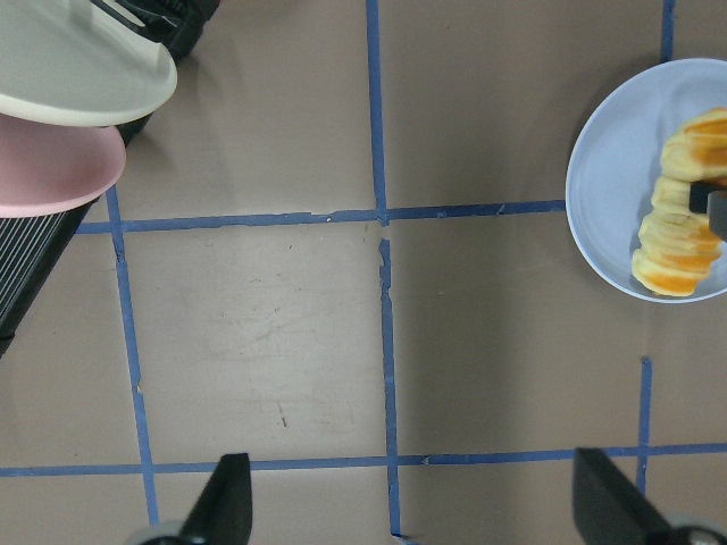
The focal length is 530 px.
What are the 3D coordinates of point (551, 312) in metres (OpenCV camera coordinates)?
(0.170, 0.038, 0.487)

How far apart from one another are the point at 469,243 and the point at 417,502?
26.6 cm

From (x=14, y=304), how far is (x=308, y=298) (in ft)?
0.867

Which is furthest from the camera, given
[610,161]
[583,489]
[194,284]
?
[194,284]

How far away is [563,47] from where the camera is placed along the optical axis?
44.2cm

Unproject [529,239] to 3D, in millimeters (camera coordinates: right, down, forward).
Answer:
(146, -29, 475)

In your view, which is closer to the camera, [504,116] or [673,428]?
[504,116]

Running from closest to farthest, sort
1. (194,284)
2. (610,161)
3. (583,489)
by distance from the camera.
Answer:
(583,489) < (610,161) < (194,284)

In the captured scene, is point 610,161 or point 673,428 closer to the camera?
point 610,161

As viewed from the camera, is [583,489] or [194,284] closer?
[583,489]

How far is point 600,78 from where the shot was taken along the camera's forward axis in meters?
0.446

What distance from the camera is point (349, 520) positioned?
0.534 meters

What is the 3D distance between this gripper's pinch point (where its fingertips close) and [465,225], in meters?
0.338

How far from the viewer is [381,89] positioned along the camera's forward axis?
45.5 cm

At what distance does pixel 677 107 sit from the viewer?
44.2 centimetres

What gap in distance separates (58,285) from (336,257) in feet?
0.872

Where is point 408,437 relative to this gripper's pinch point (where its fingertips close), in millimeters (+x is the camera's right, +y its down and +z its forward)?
(27, 105, 355)

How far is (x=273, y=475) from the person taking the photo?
0.527 metres

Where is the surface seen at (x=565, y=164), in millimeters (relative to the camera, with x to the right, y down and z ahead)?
(172, -94, 461)

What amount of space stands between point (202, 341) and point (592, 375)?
372 mm

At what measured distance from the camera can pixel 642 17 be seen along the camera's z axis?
1.428 ft

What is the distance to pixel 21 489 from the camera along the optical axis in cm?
53.7

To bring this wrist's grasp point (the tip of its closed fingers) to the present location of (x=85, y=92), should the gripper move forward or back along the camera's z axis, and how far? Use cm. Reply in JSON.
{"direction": "forward", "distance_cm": 18.9}

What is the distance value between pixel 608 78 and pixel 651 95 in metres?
0.038

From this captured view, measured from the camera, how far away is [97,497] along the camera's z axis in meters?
0.537

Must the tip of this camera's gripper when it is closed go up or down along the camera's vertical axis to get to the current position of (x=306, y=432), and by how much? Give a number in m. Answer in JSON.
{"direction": "down", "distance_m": 0.100}

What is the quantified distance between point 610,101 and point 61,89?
40.0 cm
